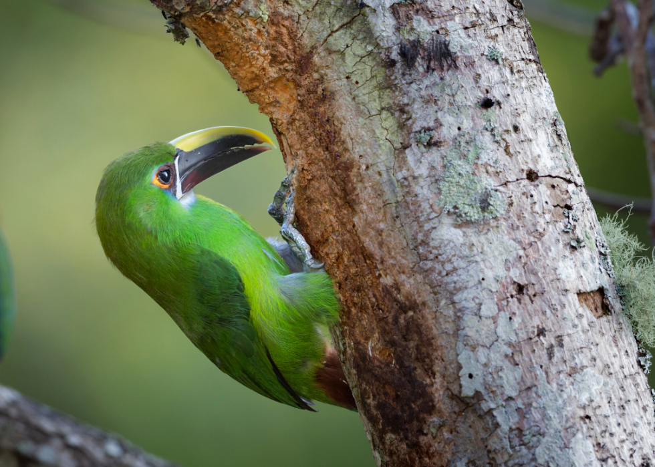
<question>How far away from the viewer does the bird at (221, 269) sit? In cm, please. Just the number.</question>
<answer>54</answer>
